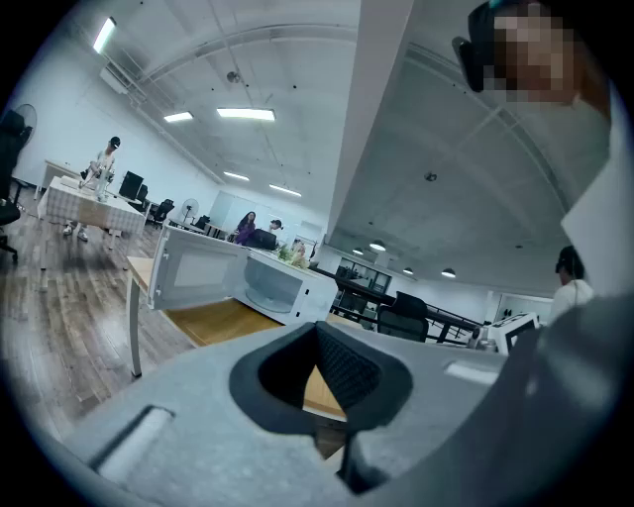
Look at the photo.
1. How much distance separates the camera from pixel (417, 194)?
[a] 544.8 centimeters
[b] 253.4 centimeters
[b]
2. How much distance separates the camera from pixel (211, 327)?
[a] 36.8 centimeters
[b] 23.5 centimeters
[a]
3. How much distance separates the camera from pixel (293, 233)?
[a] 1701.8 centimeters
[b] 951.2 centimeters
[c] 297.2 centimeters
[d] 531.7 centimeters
[d]
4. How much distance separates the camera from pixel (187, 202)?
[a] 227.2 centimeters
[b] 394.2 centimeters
[b]
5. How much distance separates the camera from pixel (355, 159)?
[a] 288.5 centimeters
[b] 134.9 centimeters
[b]
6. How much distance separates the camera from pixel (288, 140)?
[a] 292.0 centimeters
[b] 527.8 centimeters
[a]
